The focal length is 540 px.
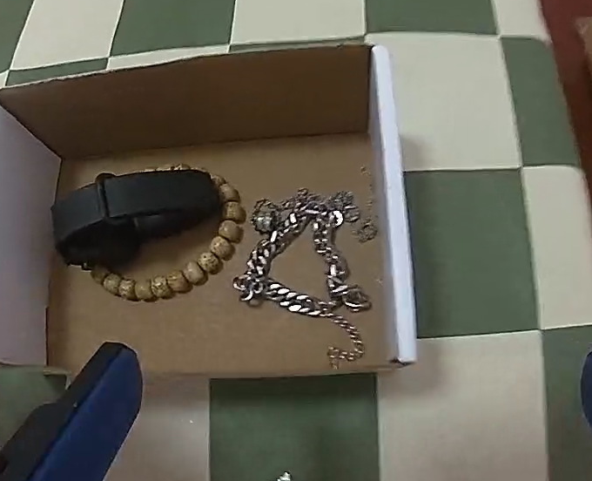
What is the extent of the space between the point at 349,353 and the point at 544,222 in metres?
0.113

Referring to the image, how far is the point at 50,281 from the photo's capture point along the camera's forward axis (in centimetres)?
26.2

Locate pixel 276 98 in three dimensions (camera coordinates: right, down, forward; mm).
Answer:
(-9, -63, 233)

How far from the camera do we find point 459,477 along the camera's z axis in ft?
0.711

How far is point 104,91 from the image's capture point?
22.0cm

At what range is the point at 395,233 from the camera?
17.6 centimetres

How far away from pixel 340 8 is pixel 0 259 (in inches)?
8.88

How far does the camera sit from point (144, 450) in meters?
0.237

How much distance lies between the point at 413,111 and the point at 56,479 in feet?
0.782

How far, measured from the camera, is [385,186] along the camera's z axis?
0.182 meters

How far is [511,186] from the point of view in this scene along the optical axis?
0.248 metres

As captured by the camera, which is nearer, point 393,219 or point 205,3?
point 393,219

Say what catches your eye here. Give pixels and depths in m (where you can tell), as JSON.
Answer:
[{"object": "black strap", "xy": [134, 206], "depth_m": 0.220}, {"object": "wooden bead bracelet", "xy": [182, 275]}, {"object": "heavy silver chain", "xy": [308, 258]}, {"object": "open cardboard box", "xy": [395, 214], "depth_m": 0.178}]

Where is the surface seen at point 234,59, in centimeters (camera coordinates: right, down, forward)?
(-2.6, -7.2, 20.6)

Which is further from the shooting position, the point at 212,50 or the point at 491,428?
the point at 212,50

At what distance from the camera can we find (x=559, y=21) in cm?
77.4

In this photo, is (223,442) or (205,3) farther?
(205,3)

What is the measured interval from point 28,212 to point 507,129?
9.76 inches
